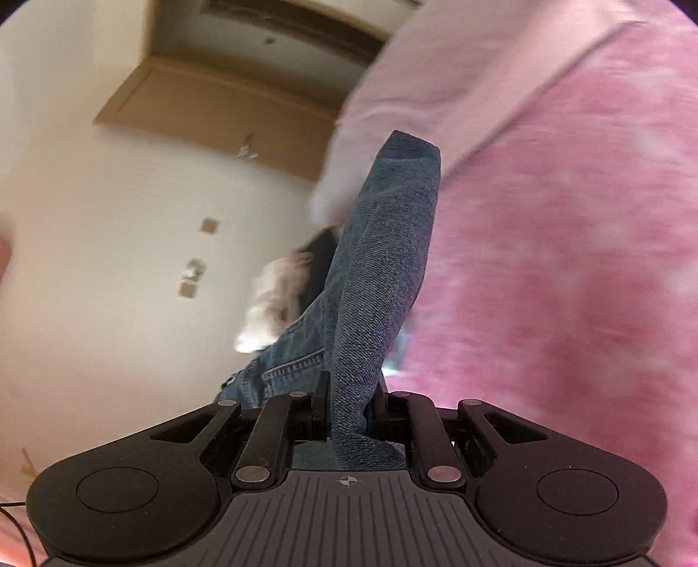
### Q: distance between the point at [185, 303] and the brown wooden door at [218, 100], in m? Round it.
About 1.4 metres.

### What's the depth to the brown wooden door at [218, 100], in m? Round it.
About 1.8 metres.

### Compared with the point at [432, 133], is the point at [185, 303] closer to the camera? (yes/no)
No.

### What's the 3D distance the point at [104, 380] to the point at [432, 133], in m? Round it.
About 1.8 metres.

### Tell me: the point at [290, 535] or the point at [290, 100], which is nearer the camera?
The point at [290, 535].

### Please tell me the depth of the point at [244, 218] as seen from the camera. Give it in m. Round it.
About 1.8 metres.

